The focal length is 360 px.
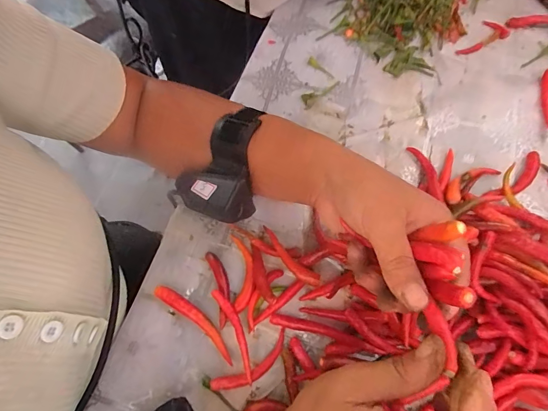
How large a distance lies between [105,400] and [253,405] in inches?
4.62

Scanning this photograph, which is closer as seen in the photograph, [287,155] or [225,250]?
[287,155]

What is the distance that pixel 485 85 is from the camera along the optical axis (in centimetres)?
39.7

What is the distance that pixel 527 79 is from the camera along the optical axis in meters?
0.40

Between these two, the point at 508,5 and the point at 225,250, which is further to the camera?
the point at 508,5

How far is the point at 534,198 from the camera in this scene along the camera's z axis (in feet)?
1.14

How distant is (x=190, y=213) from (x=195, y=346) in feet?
0.39

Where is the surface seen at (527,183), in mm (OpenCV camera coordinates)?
(242, -21, 344)

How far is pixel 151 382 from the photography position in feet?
0.95

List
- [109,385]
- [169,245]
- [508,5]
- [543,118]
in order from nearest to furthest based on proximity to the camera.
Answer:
[109,385], [169,245], [543,118], [508,5]

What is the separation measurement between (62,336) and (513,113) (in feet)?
1.48

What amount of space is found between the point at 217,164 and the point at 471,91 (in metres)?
0.29

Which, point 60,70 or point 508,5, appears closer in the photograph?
point 60,70

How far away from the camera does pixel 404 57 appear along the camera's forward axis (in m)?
0.41

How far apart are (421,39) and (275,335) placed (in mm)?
363

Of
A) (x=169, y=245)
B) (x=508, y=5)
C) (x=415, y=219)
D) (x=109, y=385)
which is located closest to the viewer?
(x=415, y=219)

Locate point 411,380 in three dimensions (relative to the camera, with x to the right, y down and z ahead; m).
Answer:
(0.075, 0.097, 0.198)

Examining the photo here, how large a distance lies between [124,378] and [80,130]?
0.669 ft

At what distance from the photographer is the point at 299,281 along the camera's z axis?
12.15 inches

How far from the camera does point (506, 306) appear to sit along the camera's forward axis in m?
0.28

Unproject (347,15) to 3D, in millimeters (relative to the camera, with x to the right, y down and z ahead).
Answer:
(87, -225, 428)

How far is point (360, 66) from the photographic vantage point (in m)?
0.41

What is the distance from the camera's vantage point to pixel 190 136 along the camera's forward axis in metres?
0.32
